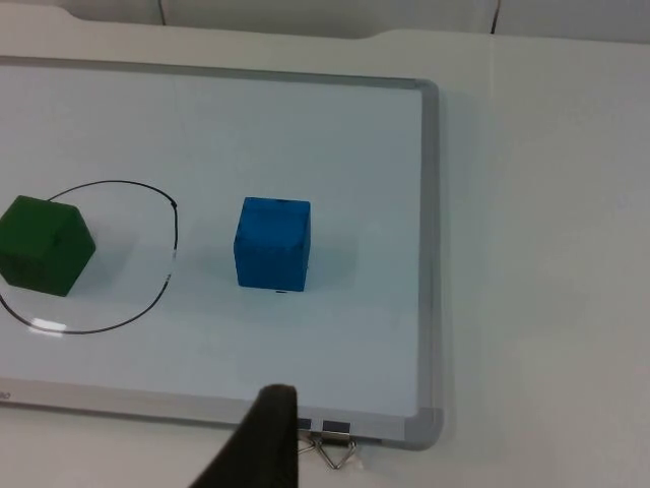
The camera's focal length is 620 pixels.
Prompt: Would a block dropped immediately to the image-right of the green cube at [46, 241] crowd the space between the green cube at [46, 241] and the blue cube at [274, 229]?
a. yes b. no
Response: a

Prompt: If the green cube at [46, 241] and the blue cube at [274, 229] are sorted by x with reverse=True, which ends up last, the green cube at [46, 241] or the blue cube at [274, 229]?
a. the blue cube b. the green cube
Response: b

